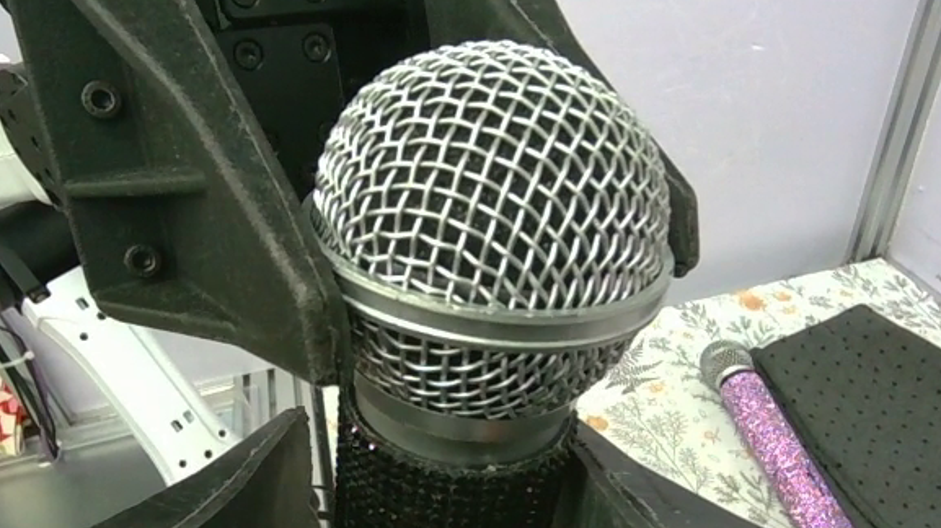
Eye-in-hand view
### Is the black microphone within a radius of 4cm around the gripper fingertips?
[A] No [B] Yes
A

